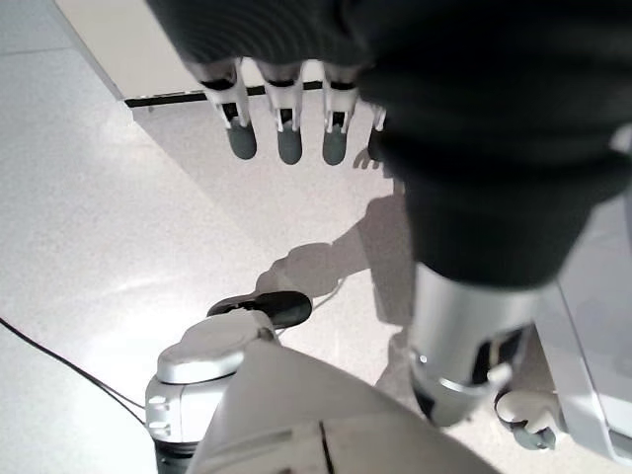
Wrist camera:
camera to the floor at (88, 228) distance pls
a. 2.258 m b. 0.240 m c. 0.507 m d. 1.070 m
c.
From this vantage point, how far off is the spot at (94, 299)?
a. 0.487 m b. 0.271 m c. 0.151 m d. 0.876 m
a.
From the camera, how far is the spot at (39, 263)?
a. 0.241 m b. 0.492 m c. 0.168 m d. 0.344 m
b.
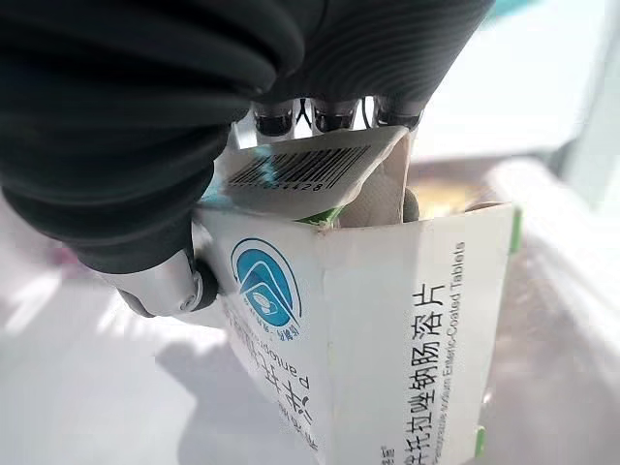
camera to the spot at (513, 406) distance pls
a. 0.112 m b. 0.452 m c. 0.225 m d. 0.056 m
c.
